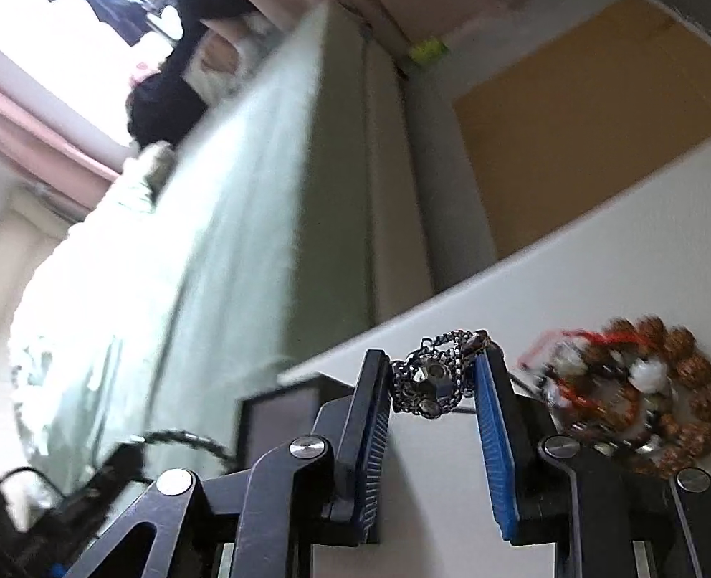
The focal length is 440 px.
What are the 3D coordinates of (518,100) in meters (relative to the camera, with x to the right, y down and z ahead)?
(0.417, -0.494, 1.023)

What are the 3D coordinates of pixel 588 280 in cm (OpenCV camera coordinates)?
(14.1, -0.4, 24.3)

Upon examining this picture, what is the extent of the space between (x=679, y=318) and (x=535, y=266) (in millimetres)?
107

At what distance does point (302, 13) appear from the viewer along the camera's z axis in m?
1.343

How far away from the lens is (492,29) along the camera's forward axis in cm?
127.1

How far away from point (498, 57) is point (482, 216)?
61.2 centimetres

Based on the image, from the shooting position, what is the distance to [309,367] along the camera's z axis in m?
0.408

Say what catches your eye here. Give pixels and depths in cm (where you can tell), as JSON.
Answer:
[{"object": "tangled chain", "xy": [438, 379]}, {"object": "box", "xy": [272, 414], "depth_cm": 34.0}]

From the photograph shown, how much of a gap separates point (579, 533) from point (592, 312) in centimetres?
21.0

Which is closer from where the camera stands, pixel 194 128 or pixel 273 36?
pixel 273 36

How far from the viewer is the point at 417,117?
1333 millimetres

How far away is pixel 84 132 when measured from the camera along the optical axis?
1757mm

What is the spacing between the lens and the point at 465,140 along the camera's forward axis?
3.638 ft

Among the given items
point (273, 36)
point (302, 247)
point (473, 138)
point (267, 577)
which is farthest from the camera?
point (273, 36)

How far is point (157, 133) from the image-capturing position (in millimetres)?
1724

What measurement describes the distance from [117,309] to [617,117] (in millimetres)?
1342

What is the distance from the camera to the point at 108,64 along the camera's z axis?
1.808 meters

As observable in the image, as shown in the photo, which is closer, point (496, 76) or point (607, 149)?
point (607, 149)
